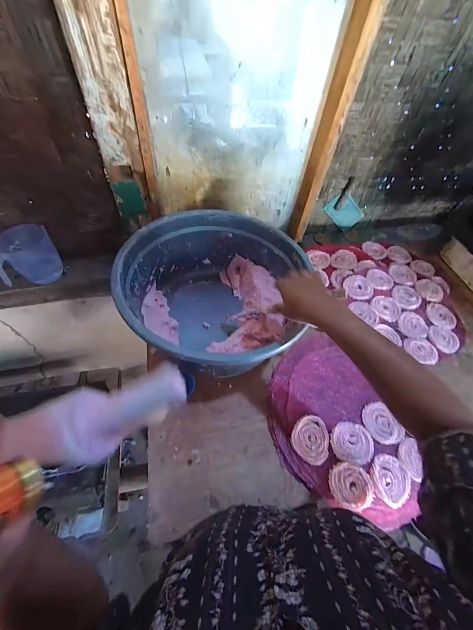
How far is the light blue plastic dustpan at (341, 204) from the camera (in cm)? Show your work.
Edges: (354, 177), (324, 212)
Actual size ≈ 17.1 cm
Apparent size = √((354 − 324)² + (212 − 177)²) = 46 px
Focal length ≈ 270 px
Distance = focal length × actual size / apparent size = 270 × 17.1 / 46 = 100.4 cm
